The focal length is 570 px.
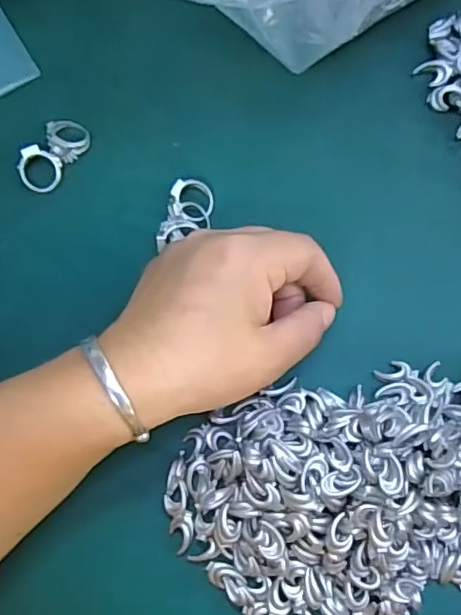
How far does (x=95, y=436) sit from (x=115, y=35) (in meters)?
0.23

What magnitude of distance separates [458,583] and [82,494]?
7.49 inches

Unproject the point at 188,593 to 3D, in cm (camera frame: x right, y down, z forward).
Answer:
(-2.1, 14.0, 26.1)

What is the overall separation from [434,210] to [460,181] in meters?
0.02

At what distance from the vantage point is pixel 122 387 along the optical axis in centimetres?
23.3

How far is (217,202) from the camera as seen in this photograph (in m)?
0.32

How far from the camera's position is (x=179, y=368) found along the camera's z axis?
0.23m

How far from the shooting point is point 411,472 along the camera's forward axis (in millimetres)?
251

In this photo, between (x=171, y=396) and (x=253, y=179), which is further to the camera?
(x=253, y=179)

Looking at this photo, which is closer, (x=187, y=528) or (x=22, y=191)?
(x=187, y=528)

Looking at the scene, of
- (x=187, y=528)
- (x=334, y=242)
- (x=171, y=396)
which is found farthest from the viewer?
(x=334, y=242)

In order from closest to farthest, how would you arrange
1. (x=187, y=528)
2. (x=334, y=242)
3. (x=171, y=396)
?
1. (x=171, y=396)
2. (x=187, y=528)
3. (x=334, y=242)

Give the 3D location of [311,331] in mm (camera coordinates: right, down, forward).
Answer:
(38, 13, 270)

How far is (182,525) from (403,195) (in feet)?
0.68

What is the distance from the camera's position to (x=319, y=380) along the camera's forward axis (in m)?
0.29

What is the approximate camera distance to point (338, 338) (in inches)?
11.63

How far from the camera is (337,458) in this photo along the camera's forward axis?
26.6 cm

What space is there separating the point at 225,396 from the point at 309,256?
0.07 m

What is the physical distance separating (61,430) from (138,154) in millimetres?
165

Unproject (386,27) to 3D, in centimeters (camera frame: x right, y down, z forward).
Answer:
(8.6, -14.8, 34.4)

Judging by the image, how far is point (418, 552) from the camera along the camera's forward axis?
10.03 inches

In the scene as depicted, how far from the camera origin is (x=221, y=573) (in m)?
0.26
